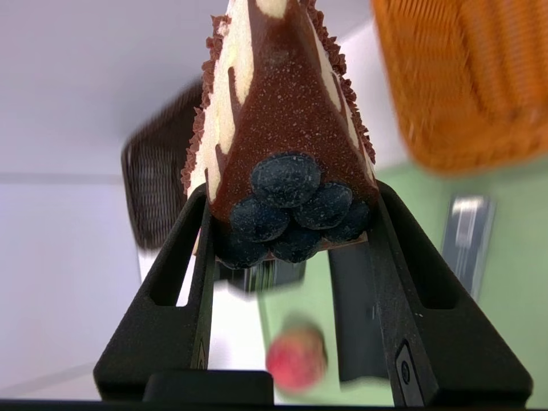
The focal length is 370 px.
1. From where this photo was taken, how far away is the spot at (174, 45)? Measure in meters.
~0.402 m
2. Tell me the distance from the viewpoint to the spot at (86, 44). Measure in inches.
~14.8 in
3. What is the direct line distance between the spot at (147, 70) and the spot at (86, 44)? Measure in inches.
~3.0 in
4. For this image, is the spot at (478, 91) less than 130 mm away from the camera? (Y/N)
N
